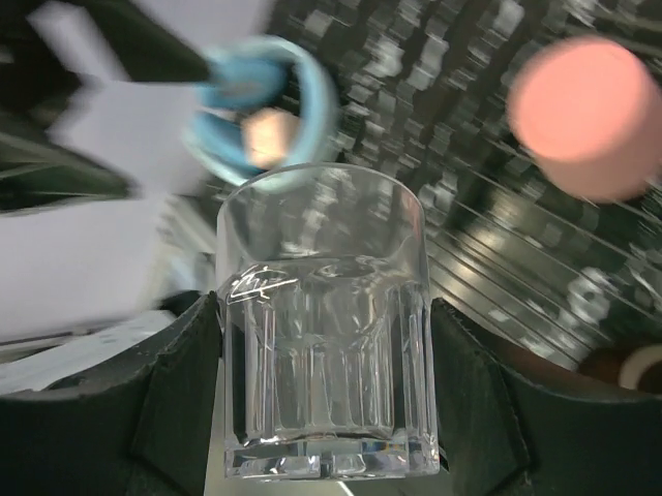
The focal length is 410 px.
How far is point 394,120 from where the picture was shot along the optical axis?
0.437 meters

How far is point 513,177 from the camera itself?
365 mm

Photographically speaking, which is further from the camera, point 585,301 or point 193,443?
point 585,301

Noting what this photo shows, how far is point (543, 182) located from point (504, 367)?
31.7 centimetres

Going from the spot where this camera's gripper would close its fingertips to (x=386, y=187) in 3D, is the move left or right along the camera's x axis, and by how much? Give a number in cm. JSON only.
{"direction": "right", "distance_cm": 1.9}

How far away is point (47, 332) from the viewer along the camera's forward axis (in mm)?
705

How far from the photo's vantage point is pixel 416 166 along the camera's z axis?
0.423 metres

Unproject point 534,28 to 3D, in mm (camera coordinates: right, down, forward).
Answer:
(174, -196, 351)

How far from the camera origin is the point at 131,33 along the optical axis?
0.222 meters

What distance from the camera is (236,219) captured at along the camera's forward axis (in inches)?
5.13

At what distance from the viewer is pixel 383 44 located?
17.43 inches

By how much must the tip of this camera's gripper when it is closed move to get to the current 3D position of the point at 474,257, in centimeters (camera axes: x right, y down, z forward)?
(13.5, -1.4, 24.0)

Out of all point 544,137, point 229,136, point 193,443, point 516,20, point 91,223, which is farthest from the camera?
point 91,223

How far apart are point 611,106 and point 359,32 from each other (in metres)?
0.341

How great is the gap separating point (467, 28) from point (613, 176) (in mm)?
216

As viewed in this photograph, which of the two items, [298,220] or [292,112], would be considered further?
[292,112]

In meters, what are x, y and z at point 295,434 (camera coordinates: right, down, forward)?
(-0.010, 0.046, 0.102)

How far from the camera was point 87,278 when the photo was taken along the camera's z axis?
70.0 centimetres

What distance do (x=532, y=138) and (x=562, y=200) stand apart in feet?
0.506

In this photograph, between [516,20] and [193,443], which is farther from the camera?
[516,20]

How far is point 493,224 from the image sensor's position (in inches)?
14.85

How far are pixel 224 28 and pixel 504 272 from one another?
53.9 centimetres

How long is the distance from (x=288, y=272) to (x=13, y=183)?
164mm

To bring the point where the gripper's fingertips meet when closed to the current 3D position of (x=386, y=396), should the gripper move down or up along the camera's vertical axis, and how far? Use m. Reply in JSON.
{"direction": "down", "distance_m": 0.019}

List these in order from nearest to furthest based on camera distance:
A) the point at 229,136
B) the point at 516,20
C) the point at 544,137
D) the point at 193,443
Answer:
the point at 193,443, the point at 544,137, the point at 516,20, the point at 229,136

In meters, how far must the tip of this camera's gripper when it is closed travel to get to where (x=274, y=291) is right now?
0.038

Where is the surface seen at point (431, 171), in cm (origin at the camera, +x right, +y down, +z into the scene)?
(9.9, -8.3, 41.3)
